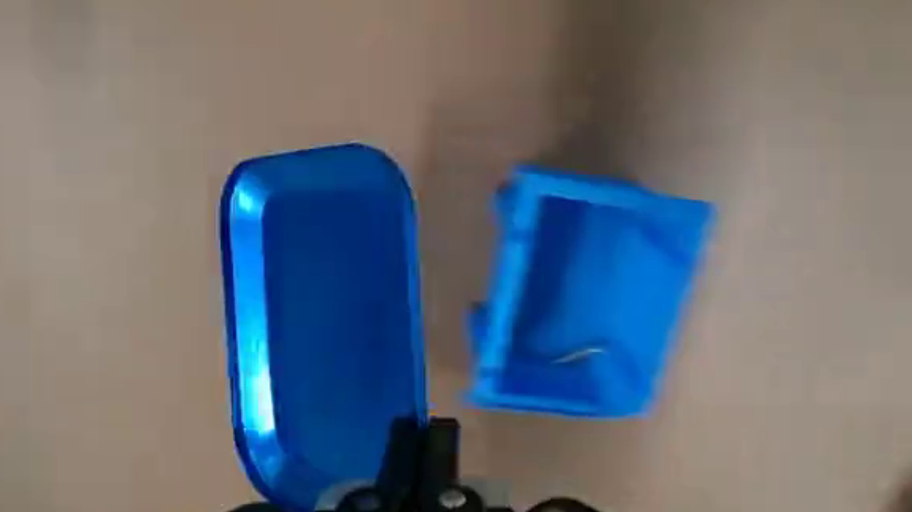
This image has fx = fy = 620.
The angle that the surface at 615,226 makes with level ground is 0 degrees.
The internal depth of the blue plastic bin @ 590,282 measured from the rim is 7.7 centimetres.
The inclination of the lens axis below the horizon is 69 degrees.
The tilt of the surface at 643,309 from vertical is 0 degrees.
